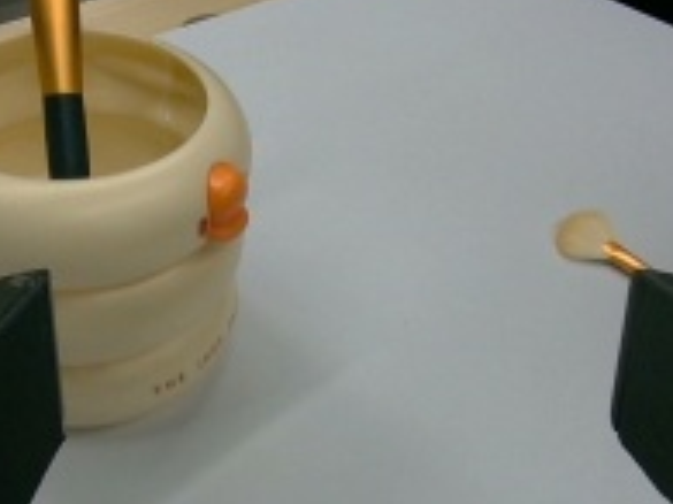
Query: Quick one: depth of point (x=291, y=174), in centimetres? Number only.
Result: 36.4
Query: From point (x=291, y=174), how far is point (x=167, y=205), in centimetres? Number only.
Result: 17.7
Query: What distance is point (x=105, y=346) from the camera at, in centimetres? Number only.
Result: 21.4
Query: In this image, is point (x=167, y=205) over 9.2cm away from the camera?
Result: Yes.
